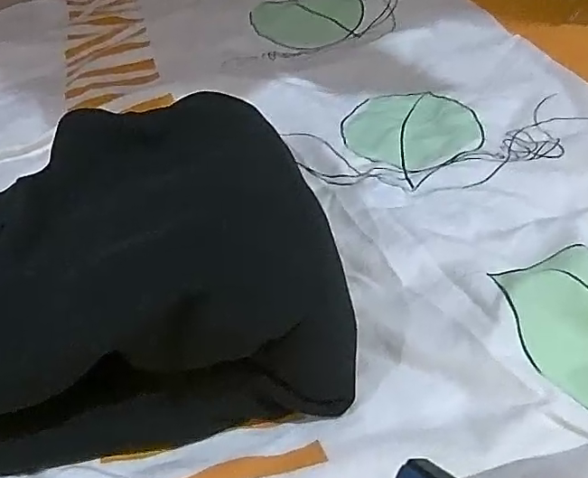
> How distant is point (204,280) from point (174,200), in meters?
Approx. 0.091m
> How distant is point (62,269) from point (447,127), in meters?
Approx. 0.313m
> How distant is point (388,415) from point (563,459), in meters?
Approx. 0.080m
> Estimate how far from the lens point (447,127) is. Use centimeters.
Approx. 49.8cm
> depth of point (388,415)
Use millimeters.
Approx. 288mm
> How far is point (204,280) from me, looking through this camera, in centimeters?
Approx. 26.1cm
